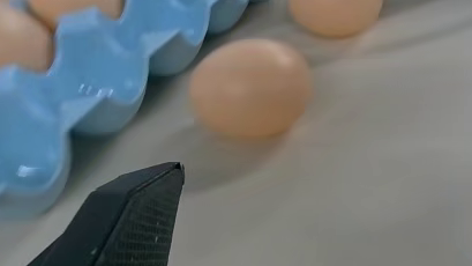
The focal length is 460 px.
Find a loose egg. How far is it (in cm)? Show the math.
Position in the image: (249, 88)
Edge pixels: (190, 83), (310, 94)
Size in the image = sqrt((310 - 190)^2 + (94 - 83)^2) = 121 px
Actual size ≈ 4.8 cm
Distance from the camera = focal length * actual size / size in the image = 460 * 4.8 / 121 = 18.2 cm
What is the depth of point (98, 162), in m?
0.191
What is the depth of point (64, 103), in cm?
16.6
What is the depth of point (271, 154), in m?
0.184
